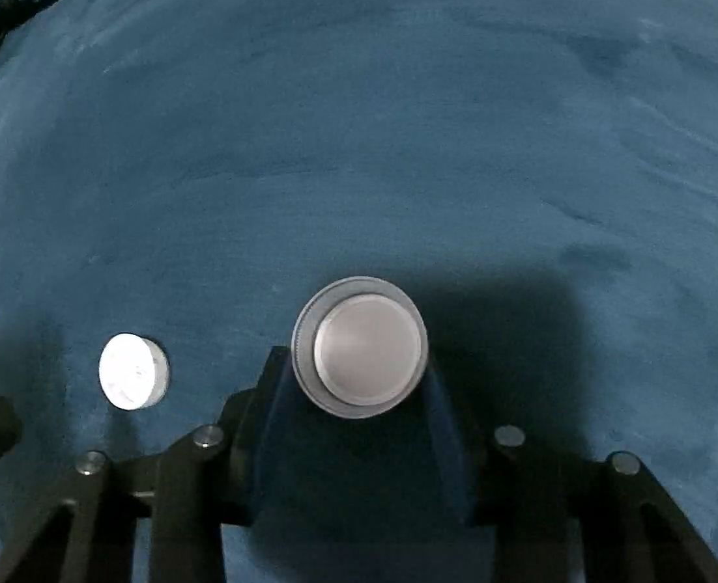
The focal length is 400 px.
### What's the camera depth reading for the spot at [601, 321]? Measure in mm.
120

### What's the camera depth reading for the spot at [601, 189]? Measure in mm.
130

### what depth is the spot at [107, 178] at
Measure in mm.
178

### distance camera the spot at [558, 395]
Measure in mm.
117

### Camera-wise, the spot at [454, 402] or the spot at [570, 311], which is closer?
spot at [454, 402]

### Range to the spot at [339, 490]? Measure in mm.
123

